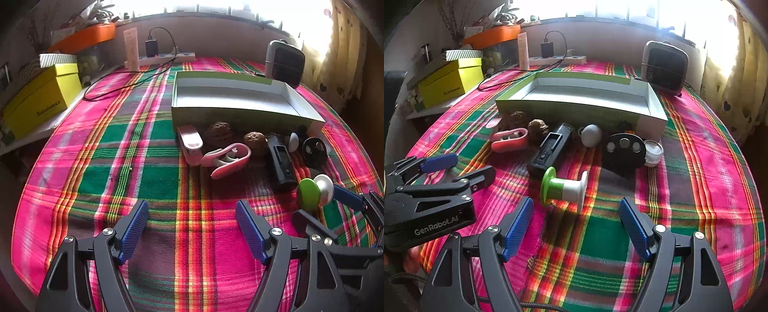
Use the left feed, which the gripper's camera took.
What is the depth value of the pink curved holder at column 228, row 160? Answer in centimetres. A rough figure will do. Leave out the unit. 14
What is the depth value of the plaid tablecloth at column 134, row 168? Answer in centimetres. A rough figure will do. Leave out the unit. 15
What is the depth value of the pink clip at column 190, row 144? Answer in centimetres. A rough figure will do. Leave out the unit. 13
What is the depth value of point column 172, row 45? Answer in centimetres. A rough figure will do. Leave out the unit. 48
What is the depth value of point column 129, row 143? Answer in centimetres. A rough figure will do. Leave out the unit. 17
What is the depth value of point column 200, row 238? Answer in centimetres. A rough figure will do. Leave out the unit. 10
